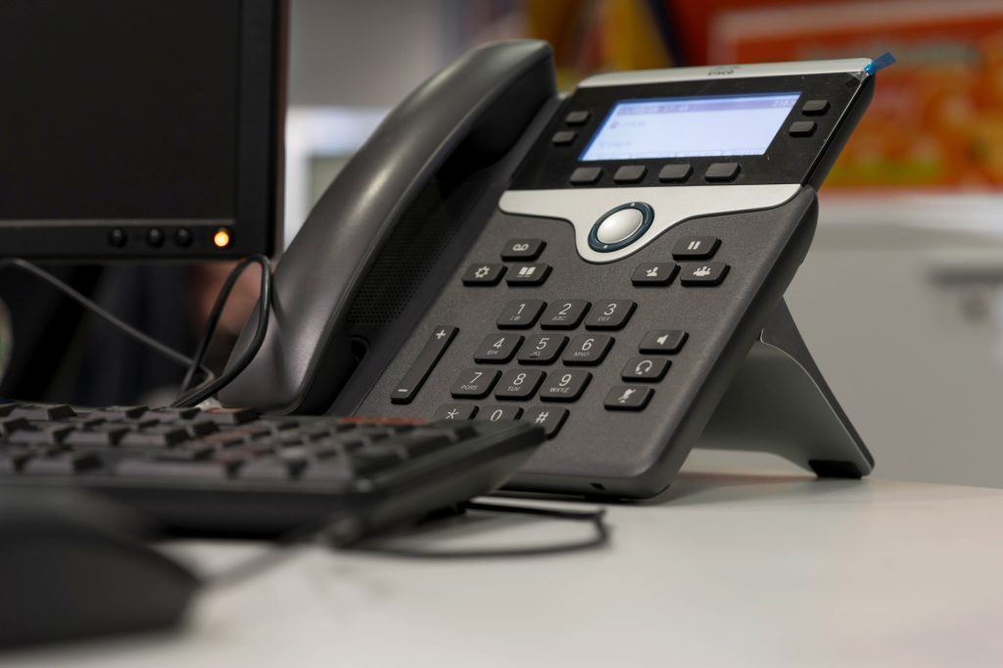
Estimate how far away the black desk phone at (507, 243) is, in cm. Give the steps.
Opposite edges: (218, 399), (836, 399)
Real size across the view: about 24.6 cm
Size in the image = 836 - 218 = 618 px
Focal length: about 2220 px
Depth = focal length * real size / size in the image = 2220 * 24.6 / 618 = 88.4 cm
